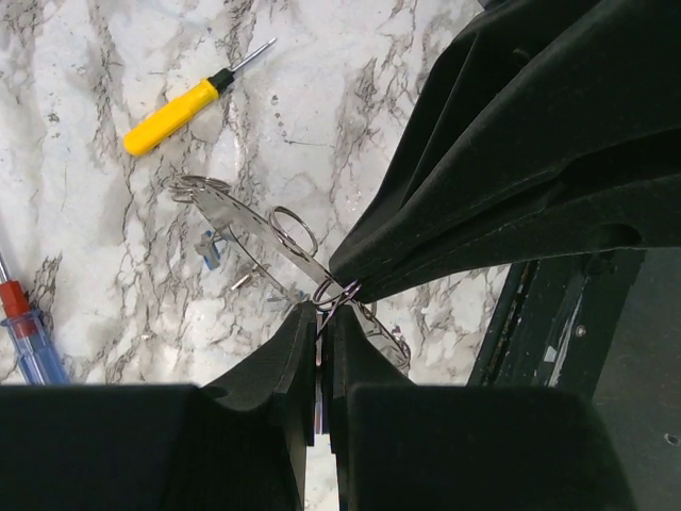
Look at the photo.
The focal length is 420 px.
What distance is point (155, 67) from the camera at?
326 millimeters

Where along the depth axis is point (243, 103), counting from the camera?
345 millimeters

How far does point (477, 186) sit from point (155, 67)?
328 millimeters

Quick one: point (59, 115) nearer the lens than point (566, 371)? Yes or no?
Yes

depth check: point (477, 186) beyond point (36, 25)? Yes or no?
No

